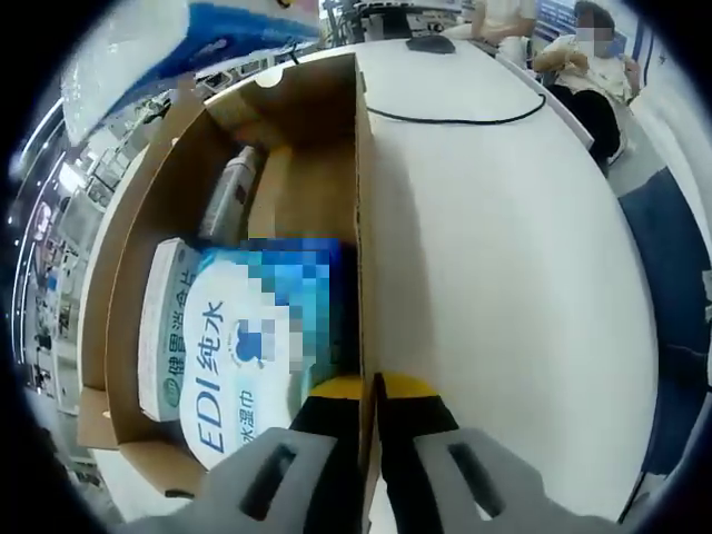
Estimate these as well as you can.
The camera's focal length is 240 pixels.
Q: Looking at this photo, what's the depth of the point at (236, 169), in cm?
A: ~17.5 centimeters
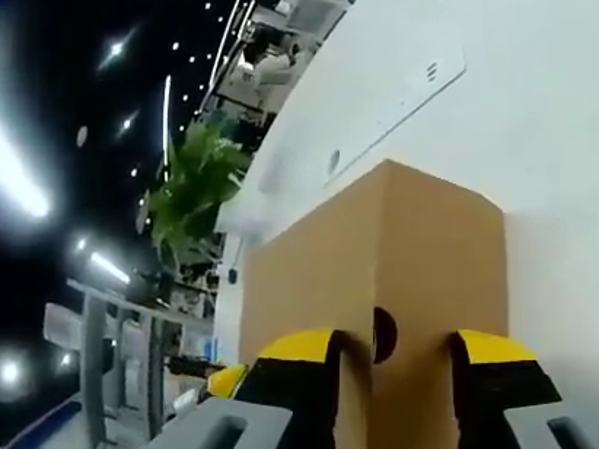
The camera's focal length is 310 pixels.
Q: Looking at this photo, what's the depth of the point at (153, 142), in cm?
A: ~533.9 centimeters
